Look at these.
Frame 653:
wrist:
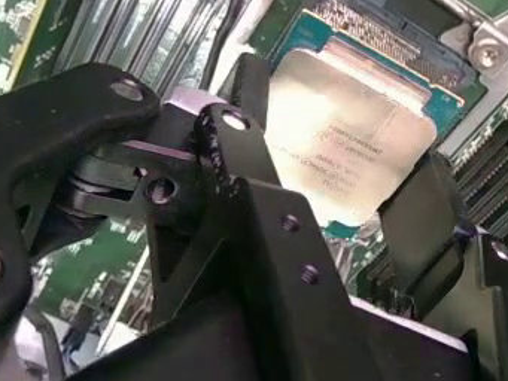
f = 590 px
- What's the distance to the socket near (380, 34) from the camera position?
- 6.1 inches
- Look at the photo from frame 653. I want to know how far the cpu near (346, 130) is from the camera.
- 5.6 inches
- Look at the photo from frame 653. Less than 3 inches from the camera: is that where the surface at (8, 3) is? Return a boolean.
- False
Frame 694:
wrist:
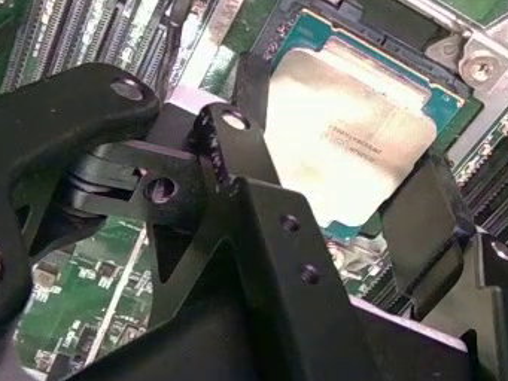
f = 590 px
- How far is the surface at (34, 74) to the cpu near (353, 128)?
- 3.2 inches
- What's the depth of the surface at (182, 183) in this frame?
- 4.2 inches
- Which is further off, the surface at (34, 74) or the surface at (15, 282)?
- The surface at (34, 74)
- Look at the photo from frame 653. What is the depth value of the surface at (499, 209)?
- 7.4 inches
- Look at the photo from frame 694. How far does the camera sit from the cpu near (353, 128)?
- 5.6 inches
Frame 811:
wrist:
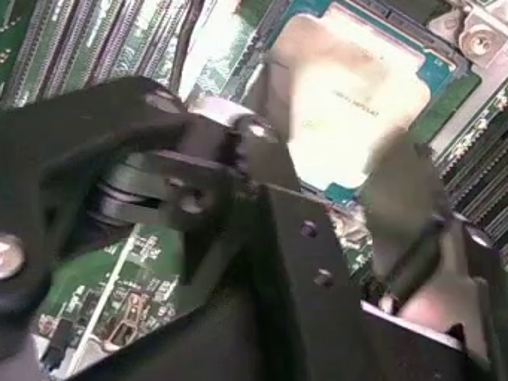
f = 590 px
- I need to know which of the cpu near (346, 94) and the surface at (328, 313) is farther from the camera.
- The cpu near (346, 94)
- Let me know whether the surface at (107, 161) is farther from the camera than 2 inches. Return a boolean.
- True
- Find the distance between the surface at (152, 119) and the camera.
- 4.0 inches
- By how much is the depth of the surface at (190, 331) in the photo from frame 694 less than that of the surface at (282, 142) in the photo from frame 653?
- 2.9 inches
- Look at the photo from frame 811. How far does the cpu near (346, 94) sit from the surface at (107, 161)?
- 3.1 inches
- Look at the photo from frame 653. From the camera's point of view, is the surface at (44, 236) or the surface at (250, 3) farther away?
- The surface at (250, 3)
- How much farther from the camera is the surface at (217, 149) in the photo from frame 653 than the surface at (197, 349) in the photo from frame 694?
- 1.3 inches
